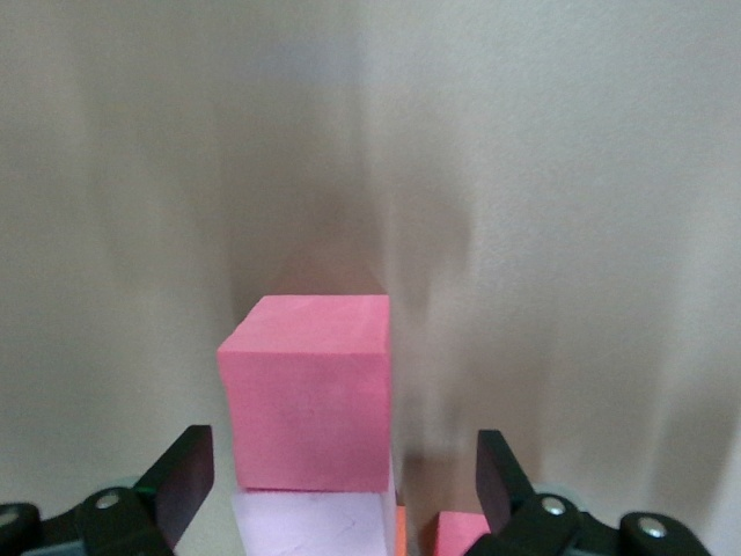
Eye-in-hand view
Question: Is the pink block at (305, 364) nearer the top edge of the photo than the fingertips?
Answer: yes

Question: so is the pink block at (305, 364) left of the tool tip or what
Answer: yes

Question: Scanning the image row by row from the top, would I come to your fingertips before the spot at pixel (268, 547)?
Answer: yes

